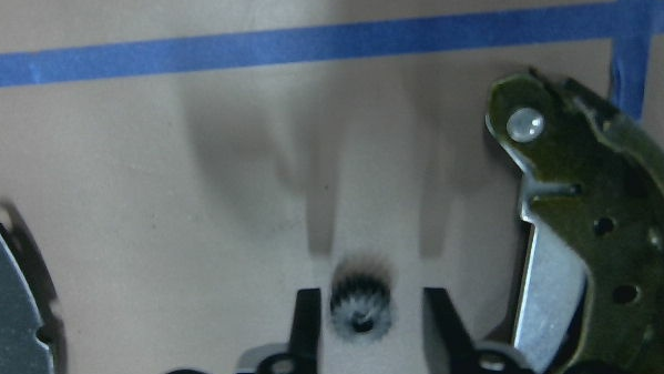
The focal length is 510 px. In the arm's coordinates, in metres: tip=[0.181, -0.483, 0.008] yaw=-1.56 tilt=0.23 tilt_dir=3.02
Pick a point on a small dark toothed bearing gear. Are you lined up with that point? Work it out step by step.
Small dark toothed bearing gear: at (361, 315)
Spot straight below the gripper: (369, 288)
Error right in the image ≈ -0.003 m
Error up in the image ≈ -0.008 m
Image right, in the arm's axes = (cos(yaw), sin(yaw)) = (cos(-1.56), sin(-1.56)) = (0.011, -1.000)
Image up, in the arm's axes = (-sin(yaw), cos(yaw)) = (1.000, 0.011)
Move = error right × image right + error up × image up = -0.003 × (0.011, -1.000) + (-0.008) × (1.000, 0.011) = (-0.008, 0.003) m
New position = tip + move = (0.181, -0.483) + (-0.008, 0.003) = (0.173, -0.480) m
Distance to move = √((-0.008)² + 0.003²) = 0.009 m
Lined up (within 0.02 m)? 0.009 < 0.02, so yes
